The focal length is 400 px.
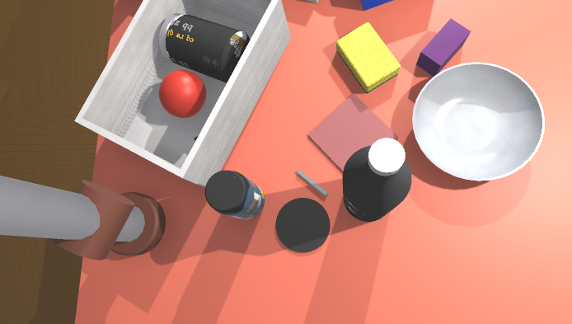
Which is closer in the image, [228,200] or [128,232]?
[228,200]

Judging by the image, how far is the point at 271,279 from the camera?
2.065ft

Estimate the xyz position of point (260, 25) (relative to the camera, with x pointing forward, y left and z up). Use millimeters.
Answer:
(590, 38, 199)

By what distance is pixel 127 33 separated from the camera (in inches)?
24.41

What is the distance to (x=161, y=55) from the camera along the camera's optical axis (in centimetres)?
71.3

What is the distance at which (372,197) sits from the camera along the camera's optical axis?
42.5 centimetres

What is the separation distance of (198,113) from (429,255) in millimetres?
444

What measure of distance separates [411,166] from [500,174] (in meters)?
0.122

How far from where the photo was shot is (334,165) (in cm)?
65.3

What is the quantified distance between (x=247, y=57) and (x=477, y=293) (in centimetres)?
47.7

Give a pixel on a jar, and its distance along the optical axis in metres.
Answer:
(202, 45), 0.621 metres

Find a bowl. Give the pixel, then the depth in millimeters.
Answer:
(478,121), 631 millimeters

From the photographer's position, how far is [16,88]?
1.699 m

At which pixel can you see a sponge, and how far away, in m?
[368, 58], 0.648 m

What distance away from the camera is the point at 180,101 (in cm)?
63.6

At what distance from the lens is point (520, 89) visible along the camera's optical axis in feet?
1.986

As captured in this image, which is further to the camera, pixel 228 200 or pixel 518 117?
pixel 518 117

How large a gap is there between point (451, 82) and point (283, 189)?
310 mm

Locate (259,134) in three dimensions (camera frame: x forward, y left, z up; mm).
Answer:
(682, 46, 46)
